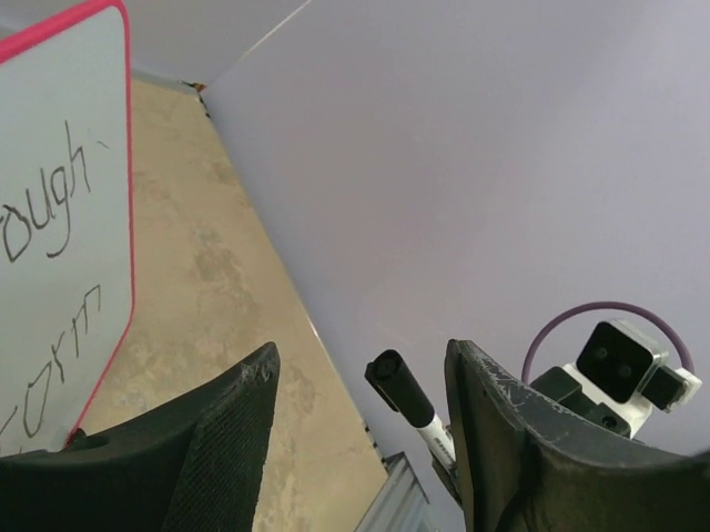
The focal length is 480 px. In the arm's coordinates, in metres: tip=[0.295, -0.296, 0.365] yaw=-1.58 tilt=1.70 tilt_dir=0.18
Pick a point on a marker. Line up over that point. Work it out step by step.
Marker: at (391, 379)
Where the gripper would land: (371, 351)
Error right in the picture ≈ 0.010 m
Error up in the picture ≈ -0.005 m
Picture right, in the arm's axes = (cos(yaw), sin(yaw)) = (cos(-1.58), sin(-1.58)) = (-0.009, -1.000)
Picture up, in the arm's axes = (-sin(yaw), cos(yaw)) = (1.000, -0.009)
Move = error right × picture right + error up × picture up = 0.010 × (-0.009, -1.000) + (-0.005) × (1.000, -0.009) = (-0.005, -0.010) m
Target = tip + move = (0.295, -0.296) + (-0.005, -0.010) = (0.290, -0.306) m
Distance to move = √((-0.005)² + (-0.010)²) = 0.011 m
Lined up before moving (within 0.02 m)? 0.011 < 0.02, so yes
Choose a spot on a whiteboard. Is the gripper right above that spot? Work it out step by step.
Whiteboard: at (24, 130)
Where the gripper would land: (371, 351)
Error right in the picture ≈ -0.124 m
Error up in the picture ≈ 0.109 m
Picture right, in the arm's axes = (cos(yaw), sin(yaw)) = (cos(-1.58), sin(-1.58)) = (-0.009, -1.000)
Picture up, in the arm's axes = (-sin(yaw), cos(yaw)) = (1.000, -0.009)
Move = error right × picture right + error up × picture up = -0.124 × (-0.009, -1.000) + 0.109 × (1.000, -0.009) = (0.110, 0.123) m
Target = tip + move = (0.295, -0.296) + (0.110, 0.123) = (0.405, -0.173) m
Distance to move = √(0.110² + 0.123²) = 0.165 m
Lined up (within 0.02 m)? 0.165 ≥ 0.02, so no
